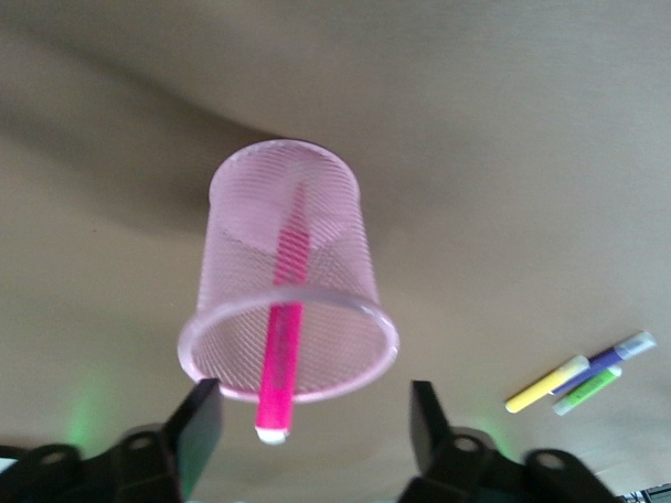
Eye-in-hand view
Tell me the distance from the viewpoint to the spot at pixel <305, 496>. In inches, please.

32.5 inches

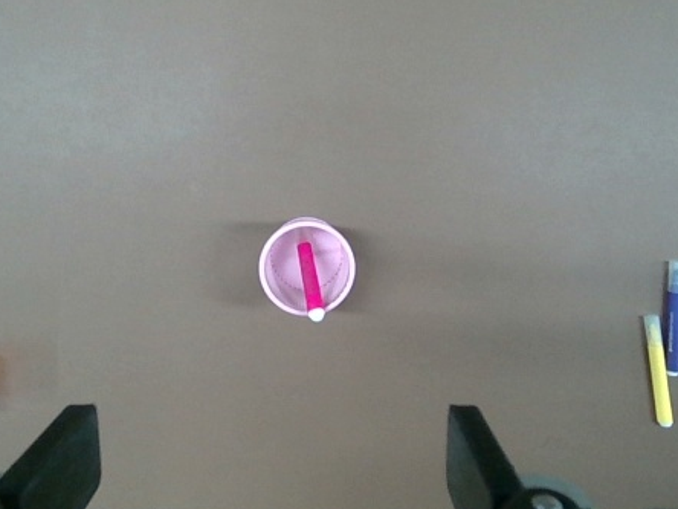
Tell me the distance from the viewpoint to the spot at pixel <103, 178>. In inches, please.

24.8 inches

